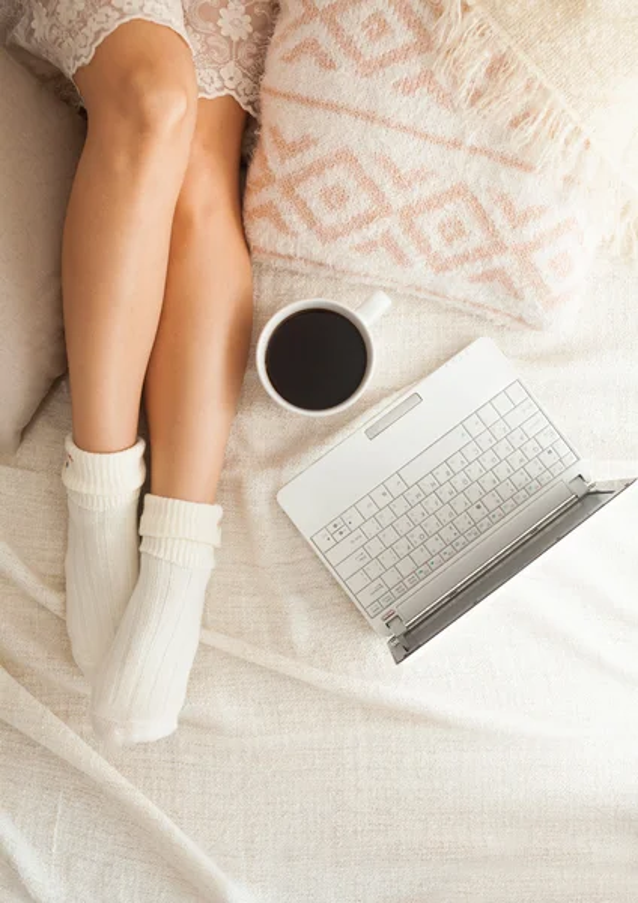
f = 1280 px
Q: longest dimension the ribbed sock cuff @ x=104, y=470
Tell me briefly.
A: Roughly 7.6 cm at its longest.
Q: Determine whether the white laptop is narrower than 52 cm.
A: Yes.
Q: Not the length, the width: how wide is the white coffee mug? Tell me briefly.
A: 10.6 cm wide.
